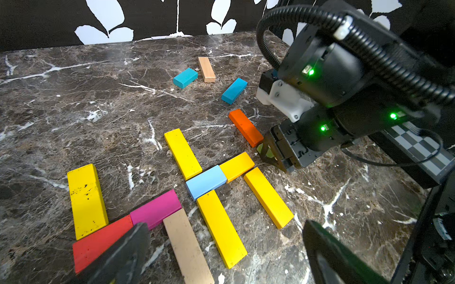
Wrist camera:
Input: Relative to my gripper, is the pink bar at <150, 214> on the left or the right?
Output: left
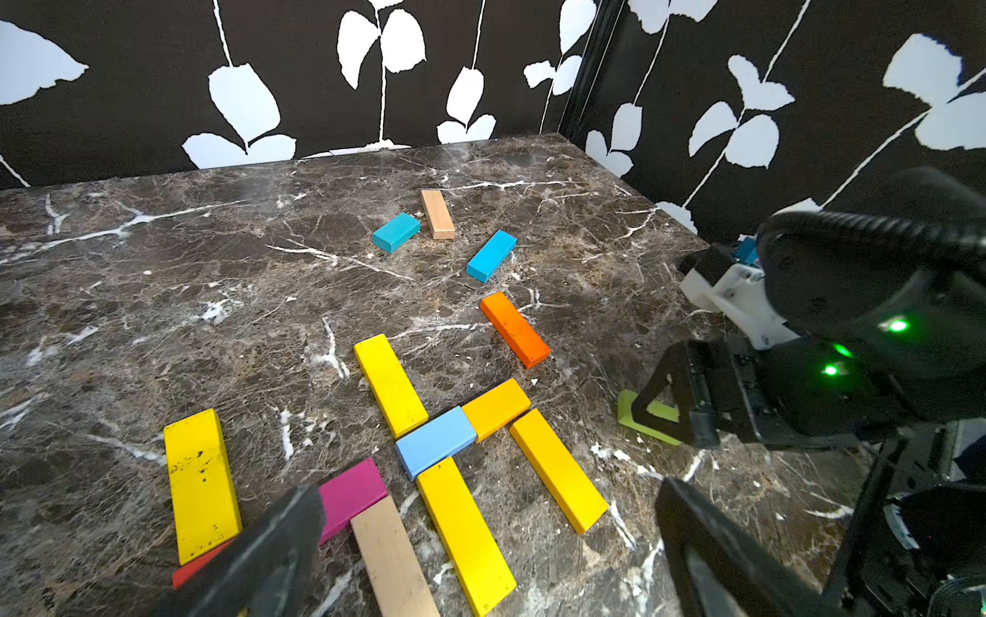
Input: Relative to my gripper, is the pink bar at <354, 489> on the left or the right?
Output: left
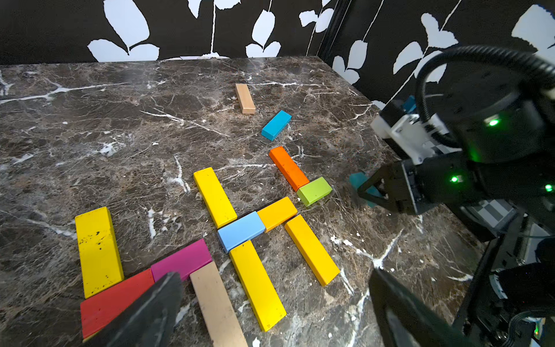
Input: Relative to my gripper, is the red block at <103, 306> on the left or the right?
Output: left
